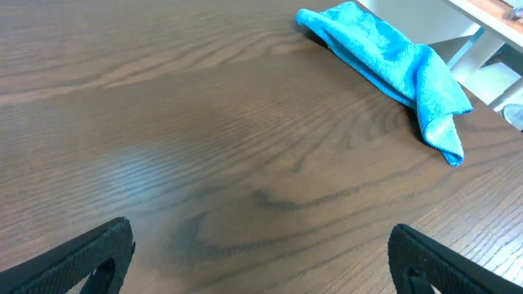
Q: How far is the bright blue cloth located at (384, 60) laterally from where the fingertips are? Roughly is fine.
A: 17 cm to the right, roughly.
Q: In the end effector frame, what up/down move lines me up with the bright blue cloth? Roughly is fine.
A: 3 cm up relative to the gripper axis.
Q: Moving forward 20 cm along where it's aimed, does the hand stay short of the bright blue cloth?
A: Yep
